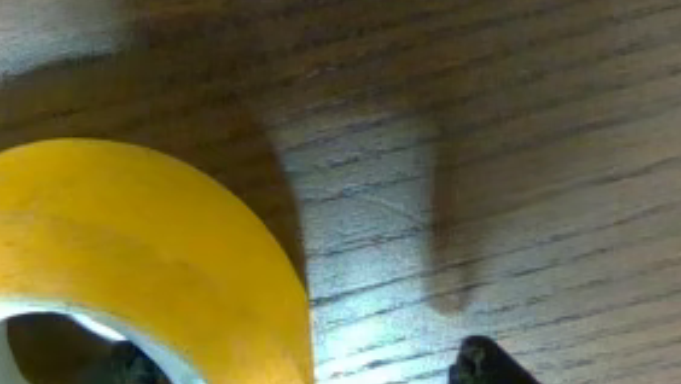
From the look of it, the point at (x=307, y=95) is 92mm from the camera.
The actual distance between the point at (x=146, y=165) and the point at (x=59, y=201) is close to 13mm.
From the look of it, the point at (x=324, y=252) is 101mm from the camera.
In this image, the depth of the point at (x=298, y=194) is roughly 98mm.
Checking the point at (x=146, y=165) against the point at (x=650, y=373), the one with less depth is the point at (x=146, y=165).
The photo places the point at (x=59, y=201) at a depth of 80mm.
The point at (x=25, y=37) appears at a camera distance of 87mm.
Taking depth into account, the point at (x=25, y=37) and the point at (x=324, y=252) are 45mm apart.
